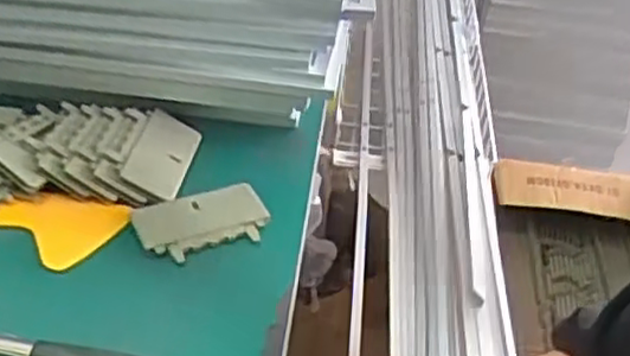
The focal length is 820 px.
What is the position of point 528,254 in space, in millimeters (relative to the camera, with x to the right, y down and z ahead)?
(319, 114, 1208)

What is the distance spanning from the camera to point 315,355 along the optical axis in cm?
113.0

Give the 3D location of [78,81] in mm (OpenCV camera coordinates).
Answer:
(-175, -72, 619)

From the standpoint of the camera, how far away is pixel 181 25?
579 mm

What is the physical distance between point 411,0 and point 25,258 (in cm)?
99.5

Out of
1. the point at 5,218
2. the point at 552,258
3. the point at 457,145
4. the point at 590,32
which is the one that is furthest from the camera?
the point at 590,32

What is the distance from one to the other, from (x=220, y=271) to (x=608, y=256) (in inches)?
32.92

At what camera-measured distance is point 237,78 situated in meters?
0.594

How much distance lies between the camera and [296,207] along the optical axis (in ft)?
1.935

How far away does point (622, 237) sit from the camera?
119.6 cm

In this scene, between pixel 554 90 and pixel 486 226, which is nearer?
pixel 486 226

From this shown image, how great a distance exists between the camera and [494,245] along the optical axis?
102.9 cm

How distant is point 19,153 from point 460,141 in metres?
0.542

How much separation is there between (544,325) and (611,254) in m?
0.166

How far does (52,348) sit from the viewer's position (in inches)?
17.79

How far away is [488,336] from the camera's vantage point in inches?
41.63

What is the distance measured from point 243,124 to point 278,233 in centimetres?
12.4

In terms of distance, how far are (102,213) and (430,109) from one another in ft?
1.770

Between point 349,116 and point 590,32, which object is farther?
point 590,32

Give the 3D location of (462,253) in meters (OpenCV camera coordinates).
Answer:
(0.185, 0.095, 1.022)

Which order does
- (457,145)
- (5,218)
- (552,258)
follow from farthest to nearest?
1. (552,258)
2. (457,145)
3. (5,218)

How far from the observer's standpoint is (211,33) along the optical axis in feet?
1.902

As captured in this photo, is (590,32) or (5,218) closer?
(5,218)
